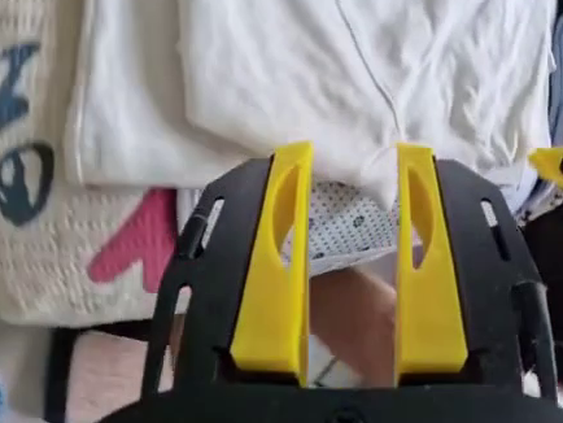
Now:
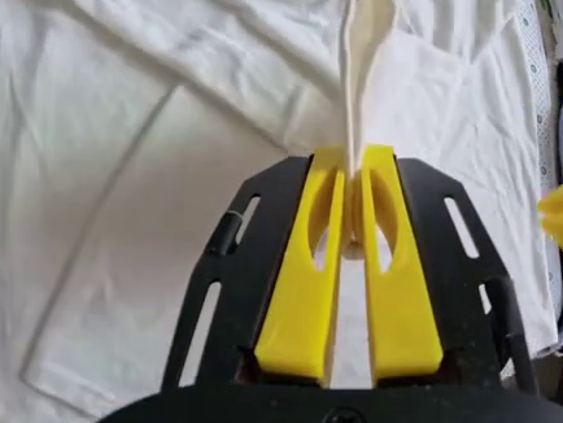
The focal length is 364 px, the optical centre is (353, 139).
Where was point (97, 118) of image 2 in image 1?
out of view
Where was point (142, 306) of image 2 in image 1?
[312, 46]
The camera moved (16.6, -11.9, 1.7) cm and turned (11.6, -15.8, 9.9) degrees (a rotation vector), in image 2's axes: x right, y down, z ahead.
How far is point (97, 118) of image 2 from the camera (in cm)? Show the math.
Match in image 1: out of view, so can't triangulate
Estimated depth ≈ 20.5 cm
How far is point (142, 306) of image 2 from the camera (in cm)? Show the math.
Match in image 1: (312, 46)
Lens distortion: too large to triangulate
Estimated depth ≈ 19.7 cm
